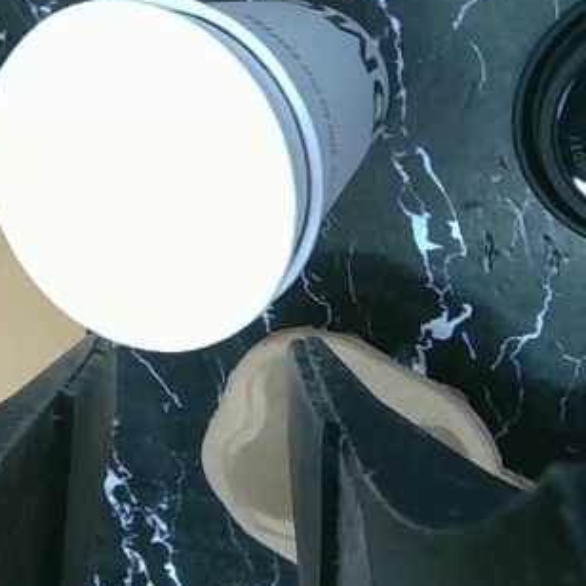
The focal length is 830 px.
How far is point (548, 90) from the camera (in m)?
0.253
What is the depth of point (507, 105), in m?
0.280
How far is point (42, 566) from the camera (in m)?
0.095
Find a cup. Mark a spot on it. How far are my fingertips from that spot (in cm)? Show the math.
Where the fingertips would meet: at (193, 351), depth ~ 14.9 cm
Cup: at (183, 117), depth ~ 18.9 cm
Ahead = object depth - fingertip depth = 18.9 - 14.9 = 4.0 cm
Right of the fingertips ~ -0.4 cm
Down from the fingertips ~ -4.9 cm
Straight-line distance = sqrt(ahead**2 + right**2 + down**2) = sqrt(4.0**2 + (-0.4)**2 + (-4.9)**2) = 6.3 cm
